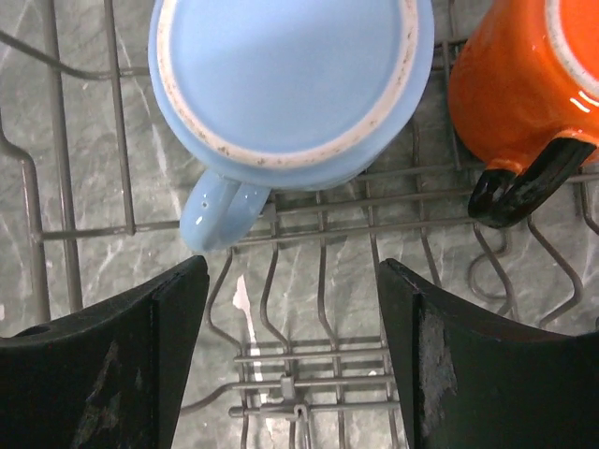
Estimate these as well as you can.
Question: Estimate the camera's range to the light blue mug at (281, 75). I need it in mm. Number only.
Answer: 127

Question: Next, the distance between the orange mug at (510, 83) and the light blue mug at (281, 75). I need it in mm. Number only.
Answer: 83

Question: For this image, determine the depth of the spot at pixel (324, 118). I need it in mm. Number only.
Answer: 124

Question: What depth does the camera see the spot at pixel (379, 86) at in mm? Number only.
Answer: 121

Question: Depth reading at the spot at pixel (135, 277) in mm? Number only.
Answer: 239

Question: what is distance of the orange mug at (510, 83) to the camera
I need it in mm. Number only.
Answer: 133

